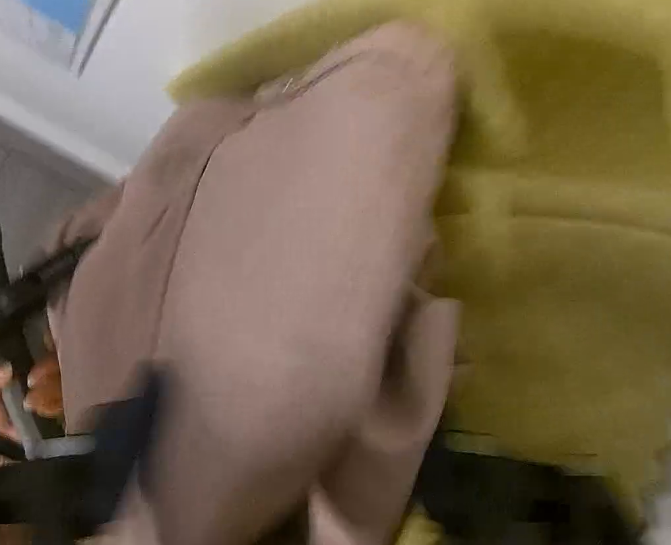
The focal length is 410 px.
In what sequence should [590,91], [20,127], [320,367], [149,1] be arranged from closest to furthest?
[320,367] → [590,91] → [149,1] → [20,127]

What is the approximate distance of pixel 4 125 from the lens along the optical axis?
73.1 centimetres

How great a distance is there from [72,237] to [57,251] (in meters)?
0.02

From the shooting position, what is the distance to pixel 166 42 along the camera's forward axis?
0.28m

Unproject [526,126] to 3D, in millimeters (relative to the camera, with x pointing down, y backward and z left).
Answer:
(-51, -130, -71)

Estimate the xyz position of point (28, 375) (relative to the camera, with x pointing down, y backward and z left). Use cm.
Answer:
(8.7, -25.5, 24.5)

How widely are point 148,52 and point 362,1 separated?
261mm

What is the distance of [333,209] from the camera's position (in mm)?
99

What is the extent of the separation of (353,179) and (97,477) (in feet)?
0.30

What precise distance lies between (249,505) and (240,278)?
2.30 inches

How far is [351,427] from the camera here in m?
0.08

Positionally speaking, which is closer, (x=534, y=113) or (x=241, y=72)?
(x=534, y=113)

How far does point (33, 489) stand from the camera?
2.25 inches

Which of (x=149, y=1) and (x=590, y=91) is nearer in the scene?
(x=590, y=91)

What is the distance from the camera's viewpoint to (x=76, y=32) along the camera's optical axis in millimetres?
300

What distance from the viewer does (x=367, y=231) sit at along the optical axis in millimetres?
94

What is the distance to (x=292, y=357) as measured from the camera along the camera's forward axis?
9.0 cm
